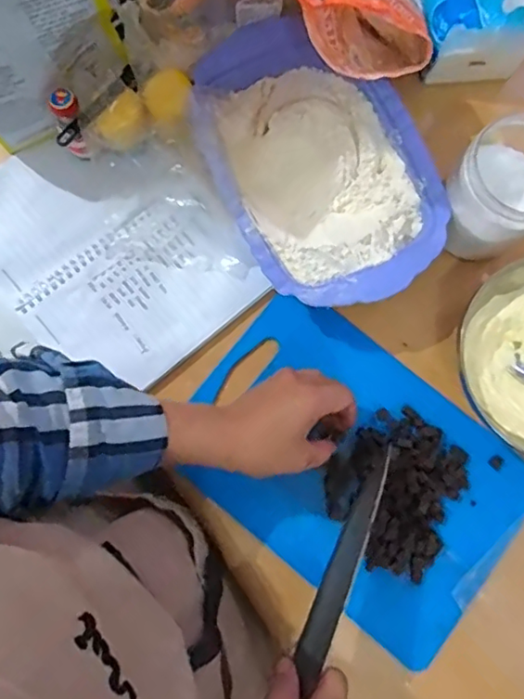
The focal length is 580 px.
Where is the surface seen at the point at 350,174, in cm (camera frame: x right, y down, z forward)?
(8.0, -16.0, 50.6)

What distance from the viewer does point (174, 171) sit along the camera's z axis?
0.521m

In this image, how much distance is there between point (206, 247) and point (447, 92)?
0.300 metres

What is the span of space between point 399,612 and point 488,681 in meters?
0.110

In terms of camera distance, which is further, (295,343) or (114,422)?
(295,343)

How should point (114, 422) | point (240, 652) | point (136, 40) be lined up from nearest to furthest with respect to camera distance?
point (114, 422)
point (136, 40)
point (240, 652)

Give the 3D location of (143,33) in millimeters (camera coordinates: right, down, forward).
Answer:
(-97, -259, 449)

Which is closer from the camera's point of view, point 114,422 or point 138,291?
point 114,422

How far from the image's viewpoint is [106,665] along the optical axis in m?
0.245

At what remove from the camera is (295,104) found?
50.9 cm

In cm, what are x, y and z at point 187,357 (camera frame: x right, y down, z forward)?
(-6.8, 0.5, 53.5)

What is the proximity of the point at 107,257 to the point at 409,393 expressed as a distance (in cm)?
30.8

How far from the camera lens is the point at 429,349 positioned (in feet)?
1.789

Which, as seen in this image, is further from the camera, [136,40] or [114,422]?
[136,40]

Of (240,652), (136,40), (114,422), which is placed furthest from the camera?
(240,652)

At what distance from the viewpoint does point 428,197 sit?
487 mm

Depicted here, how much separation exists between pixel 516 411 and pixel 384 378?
116 mm

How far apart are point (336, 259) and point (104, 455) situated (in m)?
0.250

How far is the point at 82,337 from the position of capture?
530 mm

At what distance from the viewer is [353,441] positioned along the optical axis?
1.714 feet

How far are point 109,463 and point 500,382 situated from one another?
338 millimetres

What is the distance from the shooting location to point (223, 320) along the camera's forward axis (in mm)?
535

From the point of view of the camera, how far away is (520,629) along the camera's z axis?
531 millimetres
